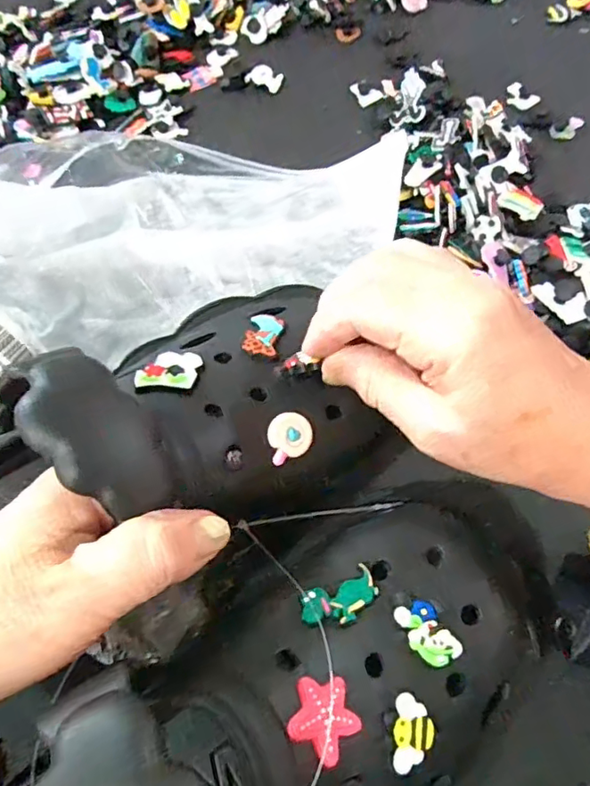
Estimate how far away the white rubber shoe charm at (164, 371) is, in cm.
23.2
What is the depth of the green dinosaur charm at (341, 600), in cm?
20.0
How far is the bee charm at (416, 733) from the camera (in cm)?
18.5
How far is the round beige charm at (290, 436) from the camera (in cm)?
22.9
